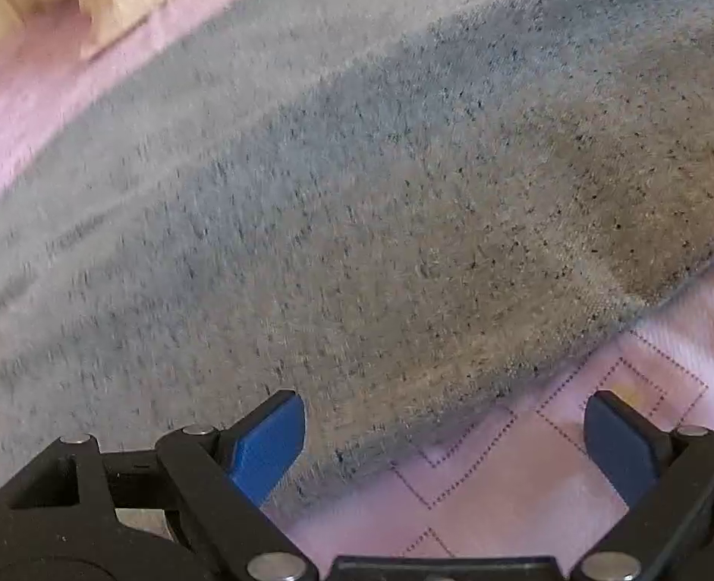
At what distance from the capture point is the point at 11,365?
9.72 inches

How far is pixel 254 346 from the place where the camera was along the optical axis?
0.206 m

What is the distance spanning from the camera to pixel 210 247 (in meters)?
0.230

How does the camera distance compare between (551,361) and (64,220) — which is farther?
(64,220)

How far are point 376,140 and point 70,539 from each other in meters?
0.195

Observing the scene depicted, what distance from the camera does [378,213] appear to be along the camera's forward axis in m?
0.212

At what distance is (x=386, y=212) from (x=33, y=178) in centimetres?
31.8

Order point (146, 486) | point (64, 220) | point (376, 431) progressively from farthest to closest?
point (64, 220), point (376, 431), point (146, 486)

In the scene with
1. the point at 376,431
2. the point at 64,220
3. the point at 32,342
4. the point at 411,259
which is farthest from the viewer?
the point at 64,220

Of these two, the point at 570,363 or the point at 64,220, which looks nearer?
the point at 570,363

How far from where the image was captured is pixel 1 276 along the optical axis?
0.319m

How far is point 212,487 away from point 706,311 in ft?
0.465

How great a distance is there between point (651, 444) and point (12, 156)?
61.0 cm

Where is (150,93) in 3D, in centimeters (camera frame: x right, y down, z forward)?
(-15.1, -13.7, 37.0)

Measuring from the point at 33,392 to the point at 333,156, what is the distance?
0.586 feet

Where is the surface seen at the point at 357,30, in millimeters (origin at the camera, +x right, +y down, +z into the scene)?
(-4, -147, 300)

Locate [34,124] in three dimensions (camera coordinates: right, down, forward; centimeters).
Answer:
(-35.4, -17.0, 52.3)

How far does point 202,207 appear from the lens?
23.7 cm

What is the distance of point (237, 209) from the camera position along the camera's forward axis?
0.233 meters

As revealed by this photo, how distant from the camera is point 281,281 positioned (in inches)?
8.48

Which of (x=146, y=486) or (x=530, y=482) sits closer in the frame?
(x=146, y=486)

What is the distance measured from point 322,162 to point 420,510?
14.2 cm

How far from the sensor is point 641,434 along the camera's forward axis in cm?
9.6
